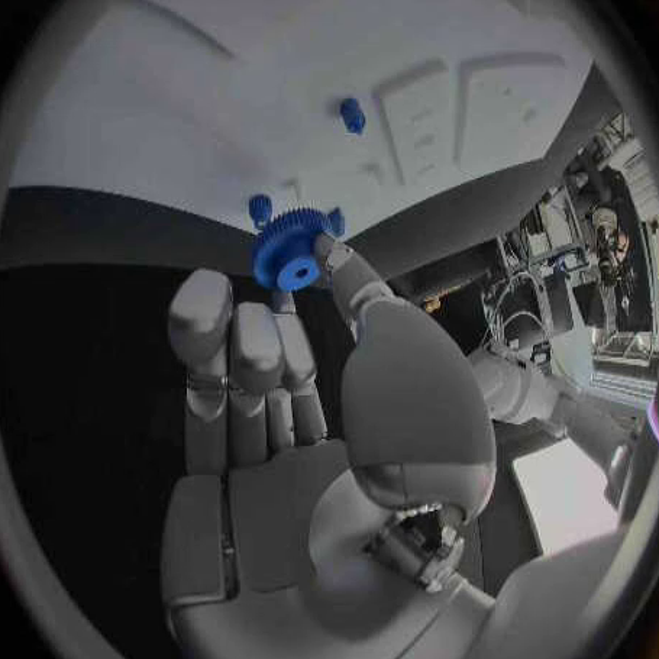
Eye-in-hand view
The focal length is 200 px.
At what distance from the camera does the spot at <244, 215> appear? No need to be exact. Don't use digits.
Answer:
seventeen centimetres
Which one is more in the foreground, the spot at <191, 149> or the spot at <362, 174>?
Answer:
the spot at <191, 149>
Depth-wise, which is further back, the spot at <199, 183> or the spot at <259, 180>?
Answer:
the spot at <259, 180>
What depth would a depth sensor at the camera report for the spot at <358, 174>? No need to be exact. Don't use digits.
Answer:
sixteen centimetres
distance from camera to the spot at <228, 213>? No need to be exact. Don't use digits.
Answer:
sixteen centimetres
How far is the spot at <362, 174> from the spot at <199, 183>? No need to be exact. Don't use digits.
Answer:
fourteen centimetres
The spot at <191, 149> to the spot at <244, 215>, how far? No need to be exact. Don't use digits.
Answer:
eight centimetres
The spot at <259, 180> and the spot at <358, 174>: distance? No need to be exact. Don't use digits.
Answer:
nine centimetres
